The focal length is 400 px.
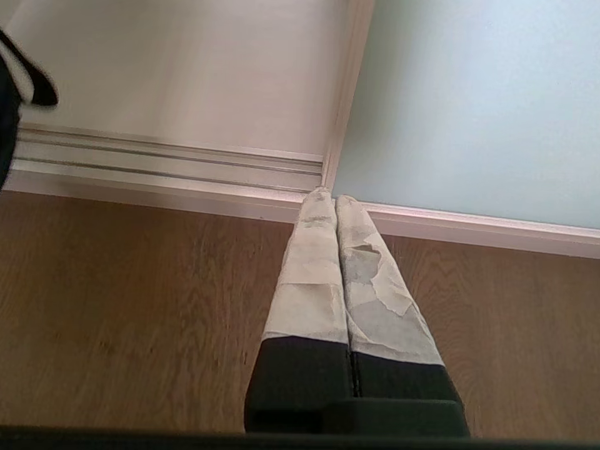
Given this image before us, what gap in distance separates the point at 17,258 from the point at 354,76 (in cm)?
66.5

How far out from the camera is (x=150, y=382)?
0.635 meters

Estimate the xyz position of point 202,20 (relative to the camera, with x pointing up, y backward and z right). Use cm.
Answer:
(45.2, -88.0, -21.4)

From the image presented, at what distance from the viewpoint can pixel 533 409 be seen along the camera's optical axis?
2.145 feet

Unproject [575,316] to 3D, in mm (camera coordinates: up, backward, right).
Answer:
(-169, -735, 507)

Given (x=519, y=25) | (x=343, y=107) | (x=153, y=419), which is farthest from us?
(x=153, y=419)

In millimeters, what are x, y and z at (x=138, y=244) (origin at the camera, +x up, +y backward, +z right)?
(-37, -735, -298)

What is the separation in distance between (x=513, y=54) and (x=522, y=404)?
55.3cm

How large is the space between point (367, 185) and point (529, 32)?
1.030 ft

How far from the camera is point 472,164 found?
0.573 m

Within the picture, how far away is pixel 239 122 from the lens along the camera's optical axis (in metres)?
0.775

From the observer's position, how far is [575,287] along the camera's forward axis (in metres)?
0.761

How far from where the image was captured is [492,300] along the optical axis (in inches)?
28.95

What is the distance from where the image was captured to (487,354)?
2.265 ft

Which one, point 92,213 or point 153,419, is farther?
point 92,213

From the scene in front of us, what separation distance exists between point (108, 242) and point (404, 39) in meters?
0.606

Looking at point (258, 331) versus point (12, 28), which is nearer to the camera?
point (258, 331)

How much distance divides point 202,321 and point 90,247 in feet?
0.833

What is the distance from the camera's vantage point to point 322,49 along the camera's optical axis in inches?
33.94

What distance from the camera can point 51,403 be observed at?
0.611 metres

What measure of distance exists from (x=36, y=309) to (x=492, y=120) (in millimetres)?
758

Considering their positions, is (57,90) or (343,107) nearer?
(343,107)

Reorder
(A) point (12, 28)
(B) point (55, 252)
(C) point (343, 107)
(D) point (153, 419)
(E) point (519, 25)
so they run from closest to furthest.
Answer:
(E) point (519, 25)
(C) point (343, 107)
(D) point (153, 419)
(B) point (55, 252)
(A) point (12, 28)
